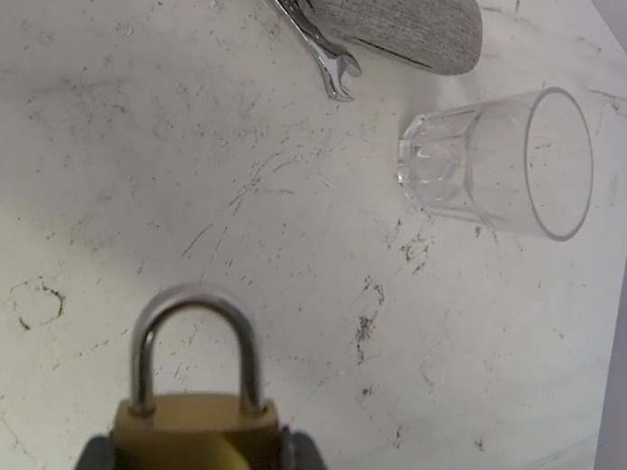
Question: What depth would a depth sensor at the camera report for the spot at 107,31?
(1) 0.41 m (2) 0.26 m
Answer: 2

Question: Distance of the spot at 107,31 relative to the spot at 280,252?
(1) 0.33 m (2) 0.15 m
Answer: 2

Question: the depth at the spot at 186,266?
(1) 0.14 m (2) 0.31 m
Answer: 2

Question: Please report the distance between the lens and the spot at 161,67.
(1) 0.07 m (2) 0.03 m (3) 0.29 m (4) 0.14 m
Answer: 3

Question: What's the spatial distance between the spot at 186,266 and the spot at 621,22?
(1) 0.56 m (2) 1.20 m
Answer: 1

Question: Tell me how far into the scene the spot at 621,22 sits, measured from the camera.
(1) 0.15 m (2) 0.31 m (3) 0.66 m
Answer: 3

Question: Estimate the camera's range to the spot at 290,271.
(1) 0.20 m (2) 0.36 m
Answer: 2

